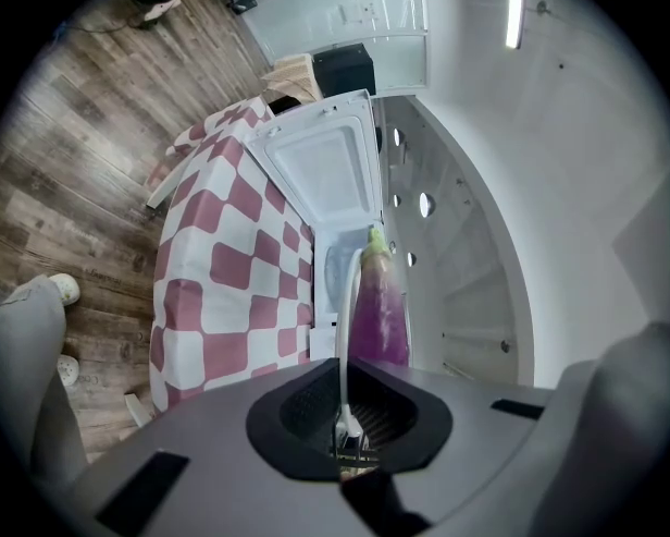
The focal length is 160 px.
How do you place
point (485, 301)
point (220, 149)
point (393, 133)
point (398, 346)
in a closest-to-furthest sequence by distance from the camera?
1. point (398, 346)
2. point (220, 149)
3. point (485, 301)
4. point (393, 133)

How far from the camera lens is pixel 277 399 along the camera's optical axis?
5.9 centimetres

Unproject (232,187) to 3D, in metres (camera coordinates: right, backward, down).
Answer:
(-0.183, -0.251, -0.145)

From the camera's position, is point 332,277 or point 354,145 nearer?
point 354,145

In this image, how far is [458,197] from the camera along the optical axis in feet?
9.840

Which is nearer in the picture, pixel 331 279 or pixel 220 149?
pixel 220 149

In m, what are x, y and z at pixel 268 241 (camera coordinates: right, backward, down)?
(-0.147, -0.346, -0.061)

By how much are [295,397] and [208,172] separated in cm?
32.8

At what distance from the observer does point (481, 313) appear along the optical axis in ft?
8.957

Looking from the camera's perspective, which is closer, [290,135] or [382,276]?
[382,276]

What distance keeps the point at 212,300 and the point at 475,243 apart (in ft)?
13.316

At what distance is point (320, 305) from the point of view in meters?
0.499

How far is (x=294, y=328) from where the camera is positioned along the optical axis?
40.3 centimetres

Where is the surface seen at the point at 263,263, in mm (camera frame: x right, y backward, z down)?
(-147, -325, -12)

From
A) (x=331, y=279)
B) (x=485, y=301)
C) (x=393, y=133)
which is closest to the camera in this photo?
(x=331, y=279)

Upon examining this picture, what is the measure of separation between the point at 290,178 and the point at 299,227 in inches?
6.68

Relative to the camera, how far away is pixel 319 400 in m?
0.078

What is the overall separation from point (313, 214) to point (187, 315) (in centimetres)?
41.7

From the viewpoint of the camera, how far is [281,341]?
34.1 cm

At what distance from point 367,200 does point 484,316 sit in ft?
12.791

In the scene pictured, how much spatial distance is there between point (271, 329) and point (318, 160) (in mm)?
371

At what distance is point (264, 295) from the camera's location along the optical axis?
315 millimetres

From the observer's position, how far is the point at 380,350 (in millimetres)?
110
